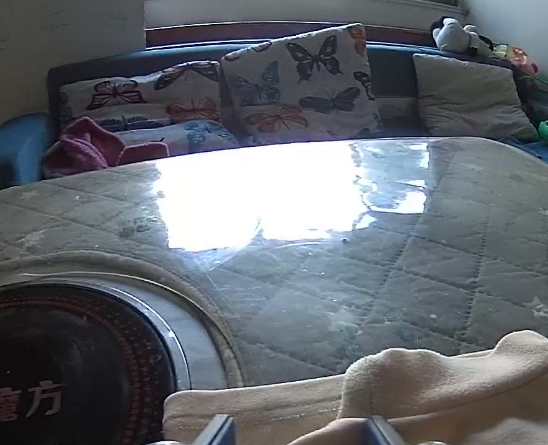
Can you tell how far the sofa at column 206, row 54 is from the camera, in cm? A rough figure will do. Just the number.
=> 175
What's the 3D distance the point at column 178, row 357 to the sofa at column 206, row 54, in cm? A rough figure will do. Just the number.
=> 172
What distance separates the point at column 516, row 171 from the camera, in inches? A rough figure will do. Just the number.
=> 19
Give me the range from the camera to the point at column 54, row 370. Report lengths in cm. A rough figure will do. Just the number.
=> 21
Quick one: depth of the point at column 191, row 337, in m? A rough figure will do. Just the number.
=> 0.24
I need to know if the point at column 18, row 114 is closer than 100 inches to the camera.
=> yes
